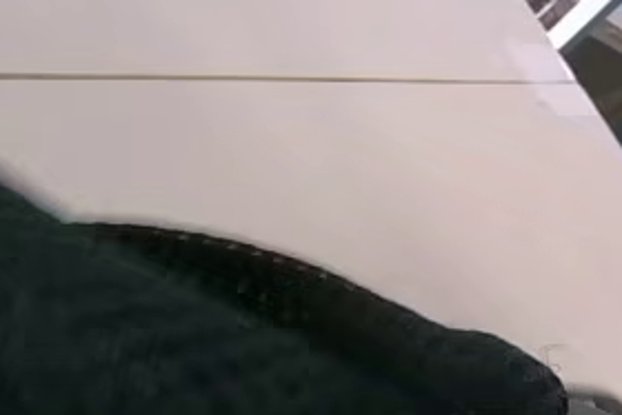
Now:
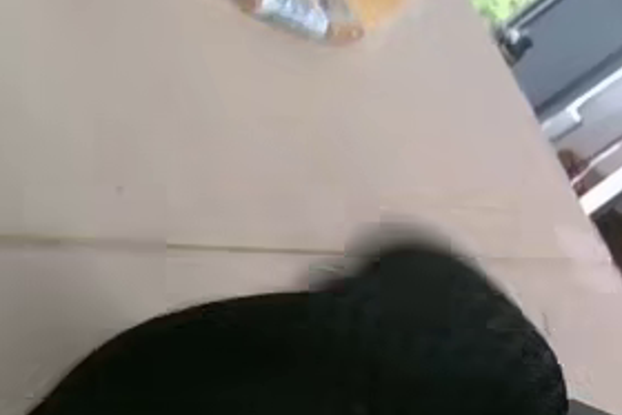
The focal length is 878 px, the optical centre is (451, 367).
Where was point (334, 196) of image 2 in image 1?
[237, 20]
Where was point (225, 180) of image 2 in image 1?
[100, 7]
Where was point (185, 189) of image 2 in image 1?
[50, 18]
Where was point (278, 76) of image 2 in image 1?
out of view
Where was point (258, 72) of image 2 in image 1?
out of view
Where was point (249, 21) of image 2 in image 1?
out of view
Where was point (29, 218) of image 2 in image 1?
out of view
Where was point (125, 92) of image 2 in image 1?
out of view
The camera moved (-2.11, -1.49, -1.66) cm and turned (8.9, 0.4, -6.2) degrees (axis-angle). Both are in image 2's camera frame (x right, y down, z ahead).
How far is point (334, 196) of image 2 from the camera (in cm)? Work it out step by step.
Same point in image 1: (237, 20)
Lens distortion: small
Corrected for the turn = (237, 20) rotated by (-8.9, -0.4, 6.2) degrees = (271, 149)
Shift in x = 271 - 334 = -63 px
Pixels from centre = 271 - 451 = -180 px
Depth = (focal length * move right - pixels from centre * move ahead) / shift = (878 * (-2.11) - (-180) * (-1.66)) / (-63) = (-1852.58 - 298.8) / (-63) = -2151.38 / (-63) = 34.1 cm
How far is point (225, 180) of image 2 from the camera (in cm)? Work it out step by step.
Same point in image 1: (100, 7)
Lens distortion: too large to triangulate
Estimated depth: about 27.9 cm
